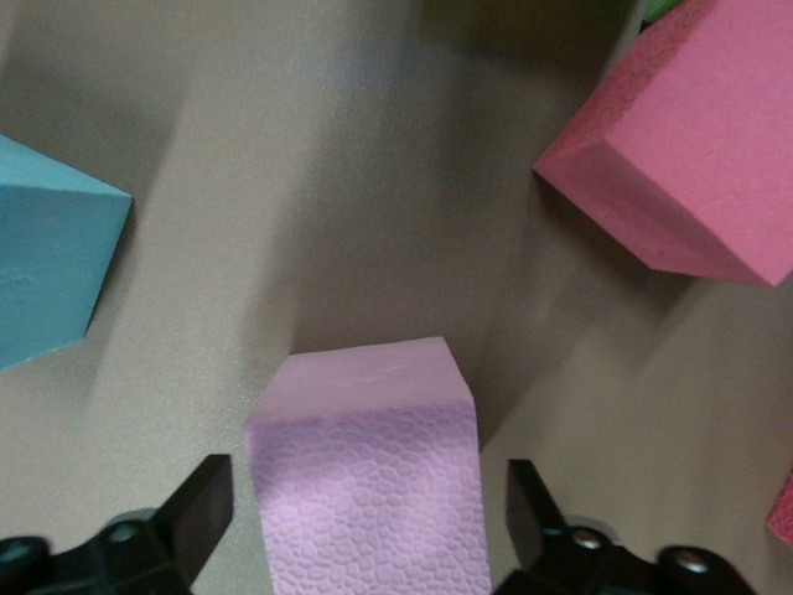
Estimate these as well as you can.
1. To put a marker next to the sky blue block near 62,217 on the side nearest the pink block near 362,440, should it go on the right or left of the sky blue block near 62,217 in the photo?
right
2. Suppose a toy car drives from the sky blue block near 62,217 straight to the photo's right side. Does it have to cross the middle of the photo?
yes
3. Scanning this photo from bottom to top, which do you reach first, the pink block near 362,440 or the sky blue block near 62,217?
the pink block
